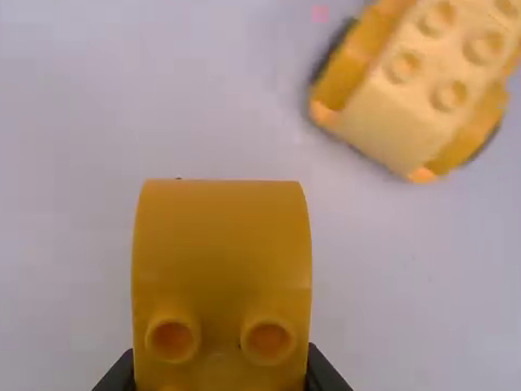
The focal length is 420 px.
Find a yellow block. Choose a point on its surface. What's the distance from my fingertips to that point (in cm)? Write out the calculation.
Where the fingertips would meet: pixel (219, 369), depth ≈ 9.5 cm
Yellow block: pixel (222, 245), depth ≈ 7.3 cm
Forward = object depth - fingertip depth = 7.3 - 9.5 = -2.2 cm
Right of the fingertips ≈ 0.0 cm
Down from the fingertips ≈ -2.9 cm
Total distance = sqrt(forward^2 + right^2 + down^2) = sqrt((-2.2)^2 + 0.0^2 + (-2.9)^2) = 3.6 cm
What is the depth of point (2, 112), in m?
0.185
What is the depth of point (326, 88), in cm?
14.4
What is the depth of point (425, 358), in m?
0.176
